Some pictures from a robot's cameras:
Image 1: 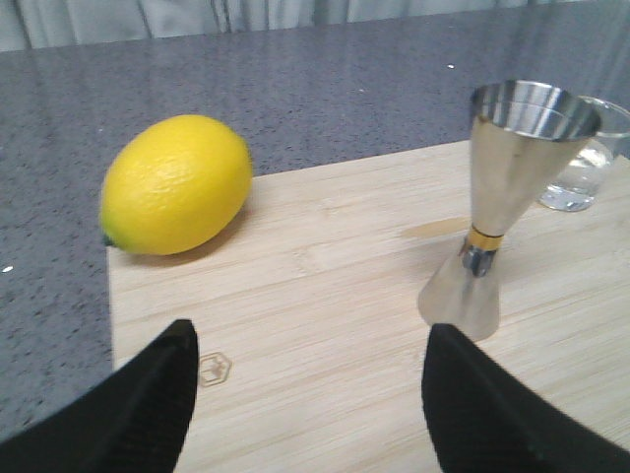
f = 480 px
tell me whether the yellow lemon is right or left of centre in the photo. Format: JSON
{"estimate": "left"}

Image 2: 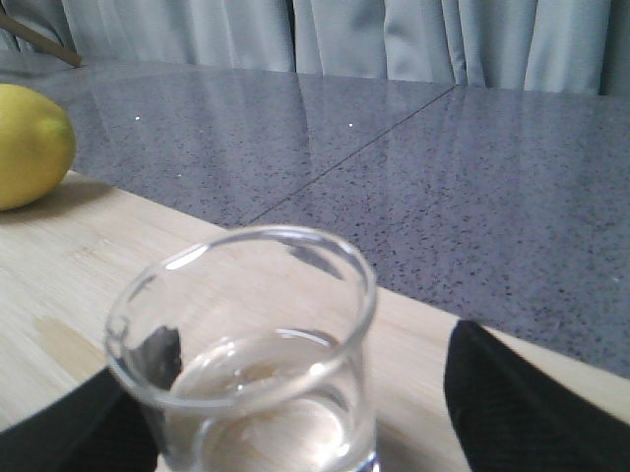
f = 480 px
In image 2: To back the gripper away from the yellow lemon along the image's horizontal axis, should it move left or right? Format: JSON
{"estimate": "right"}

